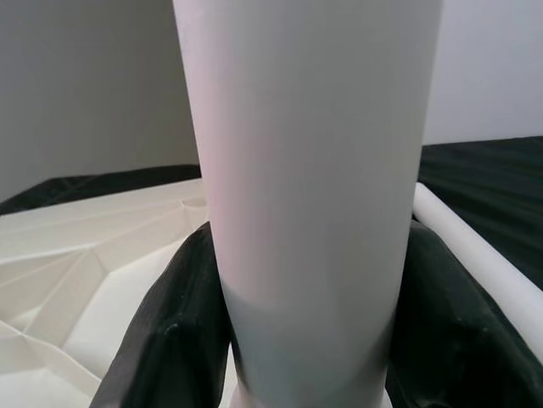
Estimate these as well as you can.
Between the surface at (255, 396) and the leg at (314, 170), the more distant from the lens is the surface at (255, 396).
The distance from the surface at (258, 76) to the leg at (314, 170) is 1.6 cm.
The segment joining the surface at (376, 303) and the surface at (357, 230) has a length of 1.5 cm.
